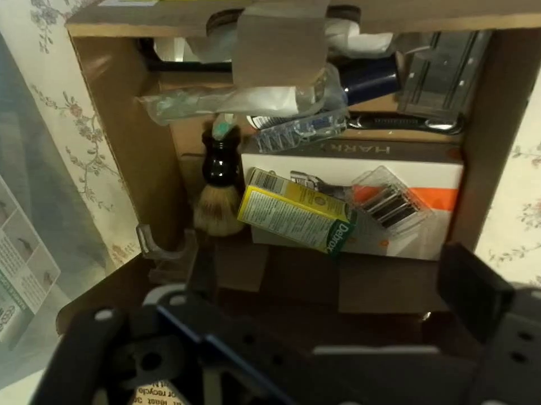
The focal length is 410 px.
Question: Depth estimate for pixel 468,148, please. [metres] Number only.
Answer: 0.340

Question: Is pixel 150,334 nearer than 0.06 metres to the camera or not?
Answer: Nope.

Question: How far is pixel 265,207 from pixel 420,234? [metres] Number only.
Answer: 0.147

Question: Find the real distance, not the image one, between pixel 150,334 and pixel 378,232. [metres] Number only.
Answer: 0.319

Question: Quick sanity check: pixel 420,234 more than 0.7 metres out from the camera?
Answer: Nope.

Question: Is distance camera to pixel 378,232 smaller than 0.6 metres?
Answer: Yep.

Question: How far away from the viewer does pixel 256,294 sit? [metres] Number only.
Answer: 0.401

